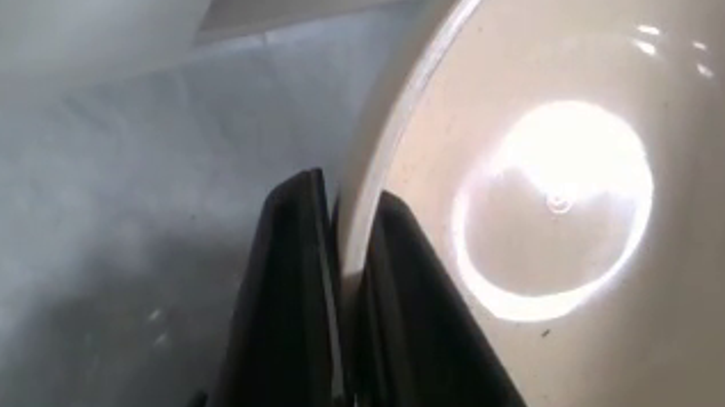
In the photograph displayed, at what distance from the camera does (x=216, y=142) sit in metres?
0.742

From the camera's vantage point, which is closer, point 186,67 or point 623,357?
point 623,357

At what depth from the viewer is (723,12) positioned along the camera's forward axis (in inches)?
7.13

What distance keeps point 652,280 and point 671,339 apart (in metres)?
0.016

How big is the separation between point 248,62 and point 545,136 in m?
0.604

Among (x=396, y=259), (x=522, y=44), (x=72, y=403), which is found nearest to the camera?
(x=396, y=259)

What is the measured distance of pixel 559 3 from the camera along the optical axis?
6.61 inches

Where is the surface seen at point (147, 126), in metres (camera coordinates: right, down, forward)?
(-0.210, -0.075, 0.712)

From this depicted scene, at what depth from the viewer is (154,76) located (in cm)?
71.6

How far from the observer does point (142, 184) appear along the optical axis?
0.707 meters

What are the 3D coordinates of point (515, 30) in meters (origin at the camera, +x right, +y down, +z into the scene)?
(0.032, -0.037, 0.167)

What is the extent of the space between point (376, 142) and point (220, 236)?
0.638 meters

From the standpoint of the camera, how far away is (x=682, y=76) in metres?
0.192

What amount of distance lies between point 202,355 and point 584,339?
57.8cm

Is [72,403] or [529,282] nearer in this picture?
[529,282]

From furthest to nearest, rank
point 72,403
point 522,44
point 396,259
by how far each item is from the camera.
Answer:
point 72,403, point 522,44, point 396,259

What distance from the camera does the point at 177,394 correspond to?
2.339 ft

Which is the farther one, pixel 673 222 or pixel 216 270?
pixel 216 270

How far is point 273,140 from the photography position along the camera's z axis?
76.9 centimetres

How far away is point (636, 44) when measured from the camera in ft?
0.607

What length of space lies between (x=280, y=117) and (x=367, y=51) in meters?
0.125

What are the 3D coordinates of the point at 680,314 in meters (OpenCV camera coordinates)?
(0.083, 0.029, 0.204)

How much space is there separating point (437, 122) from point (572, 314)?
0.073 metres
